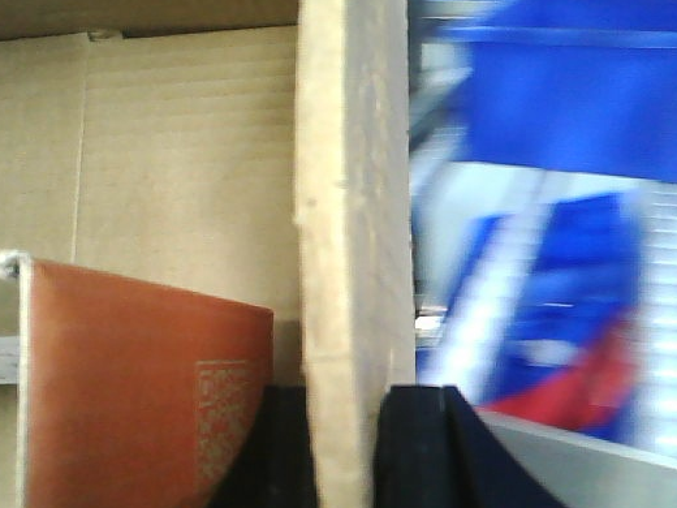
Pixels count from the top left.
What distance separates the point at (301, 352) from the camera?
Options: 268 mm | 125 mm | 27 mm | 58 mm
268 mm
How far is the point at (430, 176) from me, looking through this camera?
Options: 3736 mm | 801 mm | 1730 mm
801 mm
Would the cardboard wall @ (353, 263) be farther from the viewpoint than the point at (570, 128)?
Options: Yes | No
No
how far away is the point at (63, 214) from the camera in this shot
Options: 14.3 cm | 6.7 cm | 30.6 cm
30.6 cm
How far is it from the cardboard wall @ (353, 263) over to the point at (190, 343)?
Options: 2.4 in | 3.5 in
3.5 in
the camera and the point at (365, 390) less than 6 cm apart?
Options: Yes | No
No
